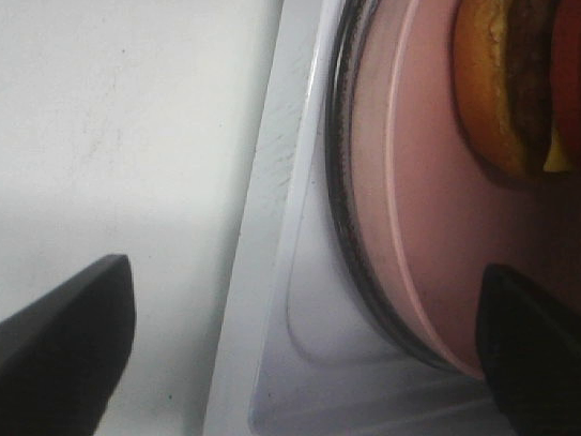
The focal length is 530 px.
Distance from the jaw tips to the burger along the approach axis, in inches? No need to be exact. Just the number. 3
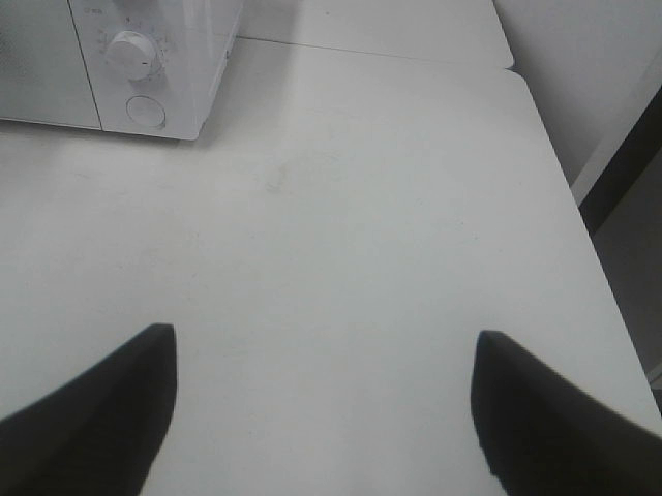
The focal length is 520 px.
Distance from the jaw tips to the round button at column 146, row 111 along the approach axis, in inches? No need to be exact. Just the number. 16
